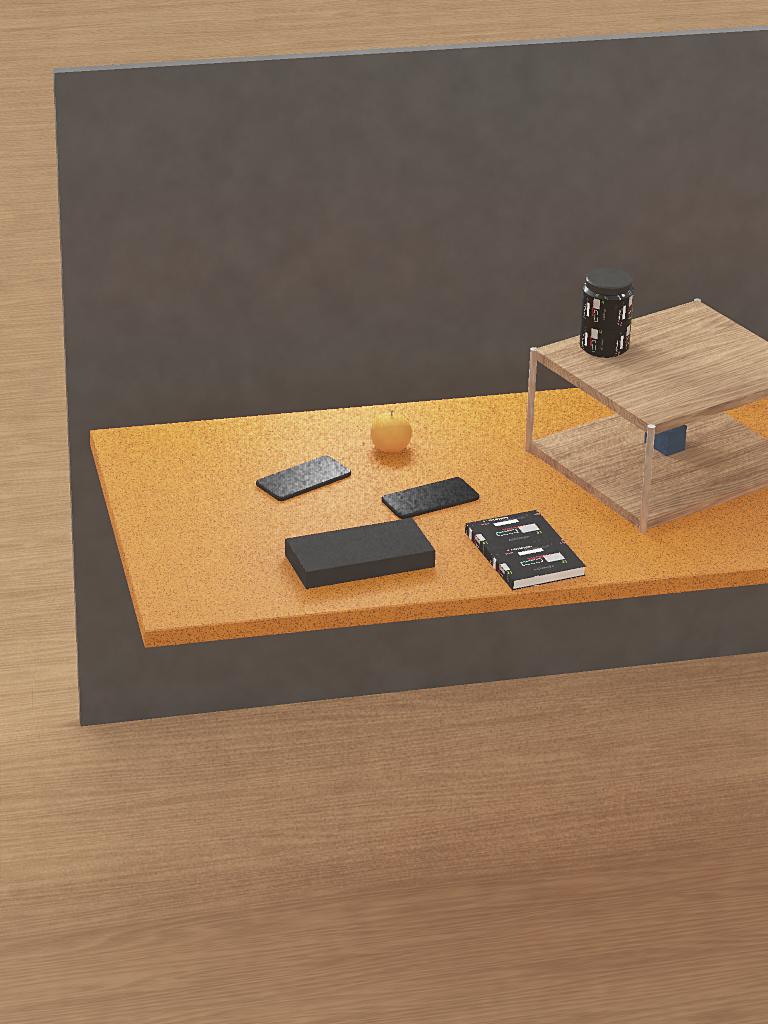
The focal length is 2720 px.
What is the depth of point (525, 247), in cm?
470.9
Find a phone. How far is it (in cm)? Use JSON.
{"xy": [303, 478], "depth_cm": 430.0}
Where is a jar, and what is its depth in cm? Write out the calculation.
Pixel: (606, 312)
Endpoints: (603, 357), (609, 268)
Size in pixels = √((609 − 603)² + (357 − 268)²) = 89 px
True size ≈ 14.0 cm
Depth = focal length × true size / size in pixels = 2720 × 14.0 / 89 = 427.9 cm
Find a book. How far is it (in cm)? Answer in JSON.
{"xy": [525, 549], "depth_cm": 411.4}
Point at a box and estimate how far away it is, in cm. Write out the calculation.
Pixel: (359, 553)
Endpoints: (291, 564), (428, 541)
Size in pixels = √((428 − 291)² + (564 − 541)²) = 139 px
True size ≈ 21.1 cm
Depth = focal length × true size / size in pixels = 2720 × 21.1 / 139 = 412.9 cm
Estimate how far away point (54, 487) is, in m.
5.76
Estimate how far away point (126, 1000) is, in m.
4.37
